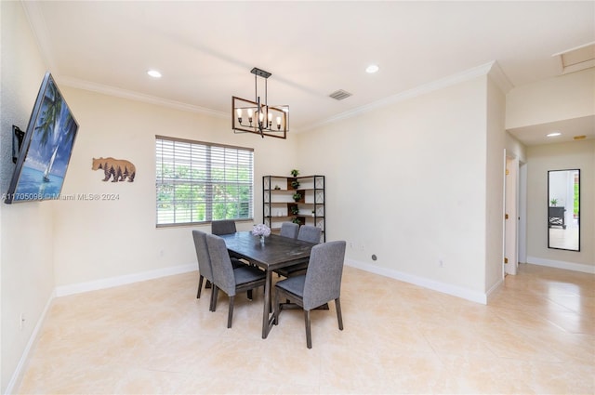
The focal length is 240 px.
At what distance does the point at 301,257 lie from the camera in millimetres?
2537

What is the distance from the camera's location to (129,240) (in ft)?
12.4

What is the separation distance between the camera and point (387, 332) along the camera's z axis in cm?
244

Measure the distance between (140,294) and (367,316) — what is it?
2987 millimetres

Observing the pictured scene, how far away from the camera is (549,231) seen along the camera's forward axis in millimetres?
4652

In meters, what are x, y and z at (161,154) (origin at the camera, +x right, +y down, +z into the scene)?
(-2.29, -0.72, 4.11)

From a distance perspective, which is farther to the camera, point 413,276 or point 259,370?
point 413,276

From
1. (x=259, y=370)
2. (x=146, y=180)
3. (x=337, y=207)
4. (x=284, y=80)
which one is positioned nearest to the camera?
(x=259, y=370)

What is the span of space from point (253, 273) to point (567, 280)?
4922 mm

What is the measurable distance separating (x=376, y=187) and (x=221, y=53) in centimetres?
306

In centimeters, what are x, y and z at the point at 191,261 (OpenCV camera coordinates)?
(-190, 114, 436)

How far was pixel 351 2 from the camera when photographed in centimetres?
201

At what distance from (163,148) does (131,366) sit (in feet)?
10.6

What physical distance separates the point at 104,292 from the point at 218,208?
2071 mm

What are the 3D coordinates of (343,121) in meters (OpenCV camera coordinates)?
(0.90, -1.50, 4.81)

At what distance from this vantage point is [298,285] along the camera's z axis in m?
2.43

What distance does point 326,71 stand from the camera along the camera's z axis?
10.2 feet

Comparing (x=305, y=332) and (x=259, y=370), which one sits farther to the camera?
(x=305, y=332)

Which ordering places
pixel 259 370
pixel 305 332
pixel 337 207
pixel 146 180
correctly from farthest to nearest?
pixel 337 207
pixel 146 180
pixel 305 332
pixel 259 370

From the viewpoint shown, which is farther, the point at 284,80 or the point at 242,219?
the point at 242,219

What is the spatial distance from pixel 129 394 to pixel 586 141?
7108 millimetres

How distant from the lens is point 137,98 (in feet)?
12.5

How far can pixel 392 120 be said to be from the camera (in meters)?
4.01
